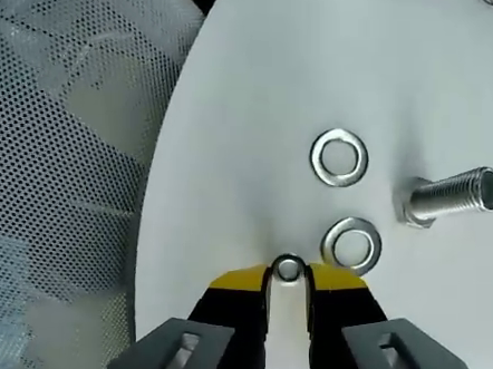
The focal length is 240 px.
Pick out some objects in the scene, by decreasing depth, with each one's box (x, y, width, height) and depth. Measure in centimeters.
1. silver metal washer: [310, 128, 58, 59], 14.3 cm
2. silver metal washer: [320, 217, 61, 59], 12.9 cm

